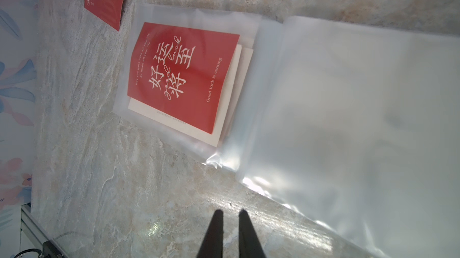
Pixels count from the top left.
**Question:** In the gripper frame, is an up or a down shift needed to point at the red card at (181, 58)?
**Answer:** up

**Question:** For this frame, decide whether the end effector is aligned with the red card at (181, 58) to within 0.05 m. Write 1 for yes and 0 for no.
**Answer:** 0

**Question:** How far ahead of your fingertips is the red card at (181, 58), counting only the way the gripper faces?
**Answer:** 13.6 cm

